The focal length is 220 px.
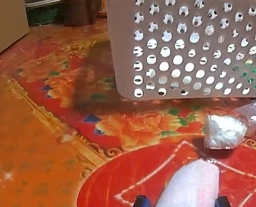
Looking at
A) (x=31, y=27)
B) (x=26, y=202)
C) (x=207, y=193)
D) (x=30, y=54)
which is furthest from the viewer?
(x=31, y=27)

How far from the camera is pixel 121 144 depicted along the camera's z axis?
193 millimetres

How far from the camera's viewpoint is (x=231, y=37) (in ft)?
0.56

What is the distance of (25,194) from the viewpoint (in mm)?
156

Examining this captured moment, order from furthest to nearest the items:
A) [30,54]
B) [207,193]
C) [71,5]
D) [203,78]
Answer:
[71,5] > [30,54] > [203,78] > [207,193]

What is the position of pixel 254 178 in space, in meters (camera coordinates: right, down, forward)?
(0.100, 0.059, 0.151)

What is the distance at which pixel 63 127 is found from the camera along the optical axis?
217mm

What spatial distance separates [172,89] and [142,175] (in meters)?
0.09

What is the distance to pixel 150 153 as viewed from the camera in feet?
0.60

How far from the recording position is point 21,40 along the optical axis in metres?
0.48

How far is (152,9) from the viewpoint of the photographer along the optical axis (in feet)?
0.53

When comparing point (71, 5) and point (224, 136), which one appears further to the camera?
point (71, 5)

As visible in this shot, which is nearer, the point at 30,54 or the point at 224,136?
the point at 224,136

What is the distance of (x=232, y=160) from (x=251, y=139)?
0.04 meters

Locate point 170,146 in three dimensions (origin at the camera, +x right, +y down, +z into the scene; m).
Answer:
(0.036, 0.037, 0.187)

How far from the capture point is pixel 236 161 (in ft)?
0.55

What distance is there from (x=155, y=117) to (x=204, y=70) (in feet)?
0.22

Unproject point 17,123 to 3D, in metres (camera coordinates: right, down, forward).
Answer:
(-0.126, 0.017, 0.229)

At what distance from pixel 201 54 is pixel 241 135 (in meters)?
0.08

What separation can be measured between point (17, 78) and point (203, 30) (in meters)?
0.28

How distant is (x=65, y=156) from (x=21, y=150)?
0.163 ft

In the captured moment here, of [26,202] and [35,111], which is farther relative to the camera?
[35,111]

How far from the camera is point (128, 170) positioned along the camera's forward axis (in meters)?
0.17
